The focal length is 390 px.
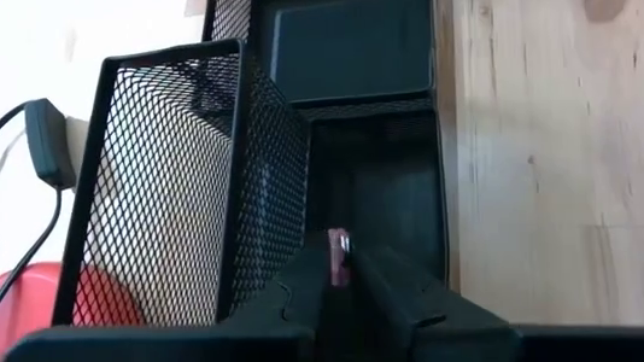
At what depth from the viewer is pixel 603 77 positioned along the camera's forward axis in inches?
6.83

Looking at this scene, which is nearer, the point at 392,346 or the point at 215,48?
the point at 392,346

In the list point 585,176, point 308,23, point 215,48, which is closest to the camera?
point 215,48

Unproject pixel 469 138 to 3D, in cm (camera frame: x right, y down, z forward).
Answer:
(6.9, -2.0, 18.4)

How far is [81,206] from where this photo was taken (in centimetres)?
10.8

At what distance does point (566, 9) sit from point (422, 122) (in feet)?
0.311

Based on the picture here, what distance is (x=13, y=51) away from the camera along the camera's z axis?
1.002 ft

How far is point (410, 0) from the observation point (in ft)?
0.682

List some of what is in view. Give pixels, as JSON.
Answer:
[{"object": "black mesh organizer", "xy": [180, 179]}]

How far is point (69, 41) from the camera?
28.8cm

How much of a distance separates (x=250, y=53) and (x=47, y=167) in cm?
19.1

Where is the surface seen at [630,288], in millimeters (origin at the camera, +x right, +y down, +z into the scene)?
(118, 41, 152)

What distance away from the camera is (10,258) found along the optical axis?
25.1cm

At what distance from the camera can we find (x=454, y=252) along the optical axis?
0.569ft

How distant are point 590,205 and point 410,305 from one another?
137mm

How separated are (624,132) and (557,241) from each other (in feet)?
0.177

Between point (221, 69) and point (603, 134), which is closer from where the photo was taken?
point (221, 69)

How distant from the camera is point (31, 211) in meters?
0.256
